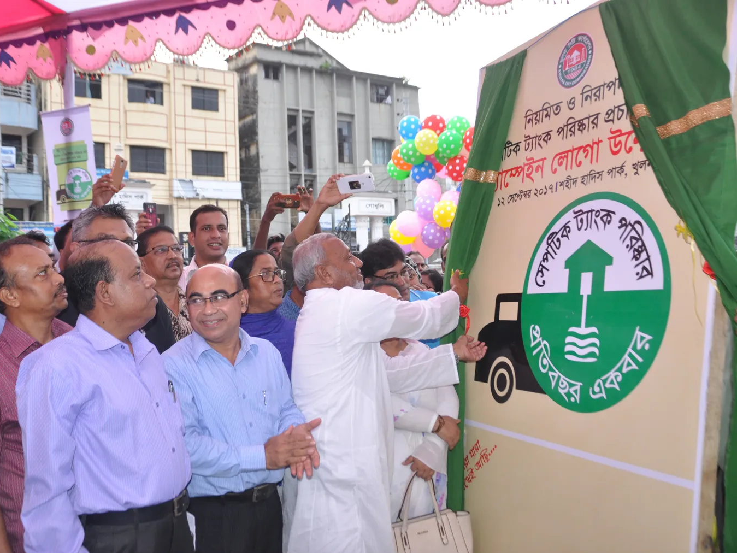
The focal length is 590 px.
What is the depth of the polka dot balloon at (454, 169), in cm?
629.3
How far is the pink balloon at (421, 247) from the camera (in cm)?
788.3
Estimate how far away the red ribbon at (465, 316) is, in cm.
310.9
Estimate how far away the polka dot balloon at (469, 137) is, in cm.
612.5
